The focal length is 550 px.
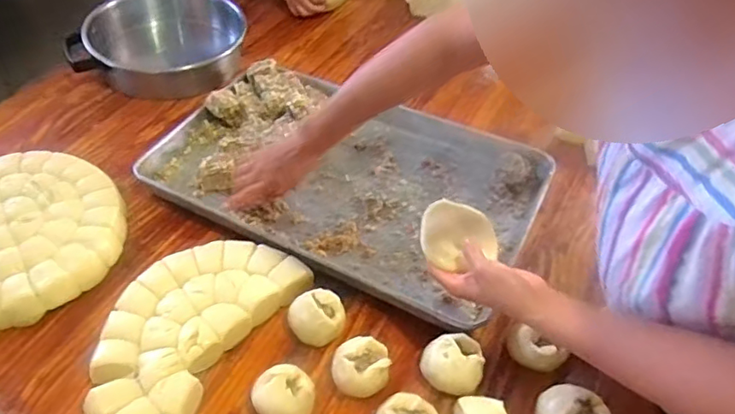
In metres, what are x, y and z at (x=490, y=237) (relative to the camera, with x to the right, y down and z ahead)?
(0.147, 0.039, 0.708)

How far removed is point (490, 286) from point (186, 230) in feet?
1.593

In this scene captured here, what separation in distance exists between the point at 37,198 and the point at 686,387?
866mm

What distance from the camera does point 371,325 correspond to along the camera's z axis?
0.782m

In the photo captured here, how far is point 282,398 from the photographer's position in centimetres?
62.6

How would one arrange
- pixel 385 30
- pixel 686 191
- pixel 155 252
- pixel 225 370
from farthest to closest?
pixel 385 30, pixel 155 252, pixel 225 370, pixel 686 191

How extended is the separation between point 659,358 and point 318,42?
3.209 feet

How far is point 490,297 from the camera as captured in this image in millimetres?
628

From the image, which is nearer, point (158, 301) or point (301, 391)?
point (301, 391)

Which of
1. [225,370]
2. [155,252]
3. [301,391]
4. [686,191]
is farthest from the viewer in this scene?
[155,252]

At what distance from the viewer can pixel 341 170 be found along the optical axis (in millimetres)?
996

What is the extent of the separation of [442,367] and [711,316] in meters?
0.282

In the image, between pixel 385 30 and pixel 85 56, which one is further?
pixel 385 30

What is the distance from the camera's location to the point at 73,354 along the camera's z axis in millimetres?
690

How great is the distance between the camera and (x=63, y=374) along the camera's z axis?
0.667 m

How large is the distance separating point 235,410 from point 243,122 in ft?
1.809

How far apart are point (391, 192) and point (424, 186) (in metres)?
0.073

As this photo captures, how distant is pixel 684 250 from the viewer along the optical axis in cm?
52.0

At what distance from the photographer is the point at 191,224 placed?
87.0cm

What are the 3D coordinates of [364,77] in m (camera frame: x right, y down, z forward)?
(-0.009, -0.182, 0.813)

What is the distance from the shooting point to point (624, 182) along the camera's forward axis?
0.585m

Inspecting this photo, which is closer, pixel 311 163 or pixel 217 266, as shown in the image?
pixel 217 266

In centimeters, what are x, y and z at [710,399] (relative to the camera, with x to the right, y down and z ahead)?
(28.8, 16.7, 50.6)
